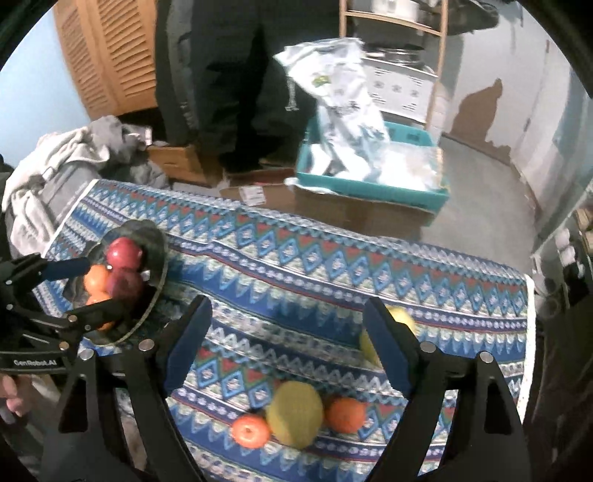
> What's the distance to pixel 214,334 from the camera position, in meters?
0.274 meters
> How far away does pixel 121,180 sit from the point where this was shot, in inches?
29.8 inches
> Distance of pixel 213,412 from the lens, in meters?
0.218 meters
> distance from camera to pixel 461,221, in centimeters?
79.0 centimeters
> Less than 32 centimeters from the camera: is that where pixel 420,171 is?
No
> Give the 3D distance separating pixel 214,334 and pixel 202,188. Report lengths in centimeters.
83.7 centimeters
